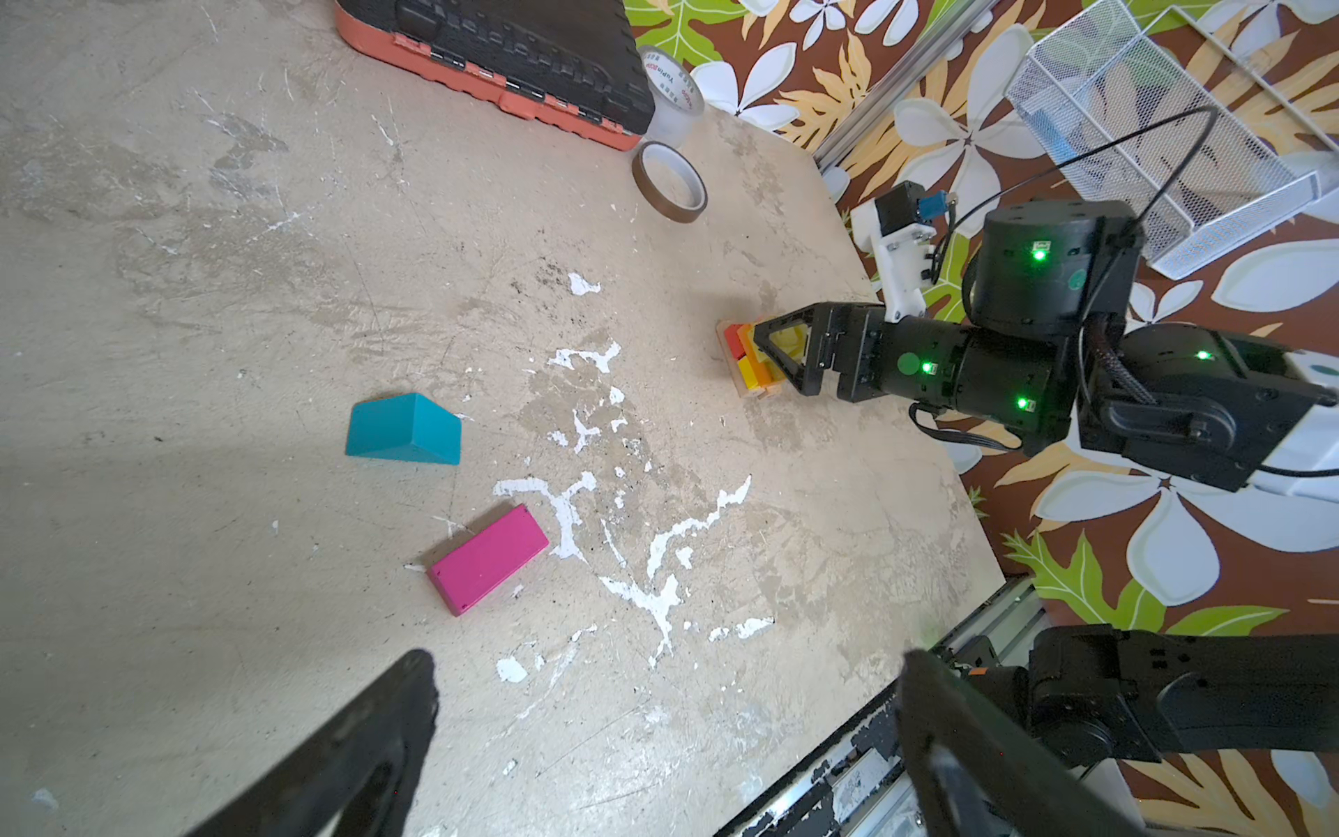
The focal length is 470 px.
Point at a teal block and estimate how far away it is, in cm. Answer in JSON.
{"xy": [402, 428], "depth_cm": 25.5}
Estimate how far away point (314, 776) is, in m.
0.064
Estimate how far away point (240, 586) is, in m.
0.214
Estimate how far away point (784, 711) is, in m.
0.355
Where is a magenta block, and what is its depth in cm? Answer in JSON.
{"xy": [481, 565], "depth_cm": 26.0}
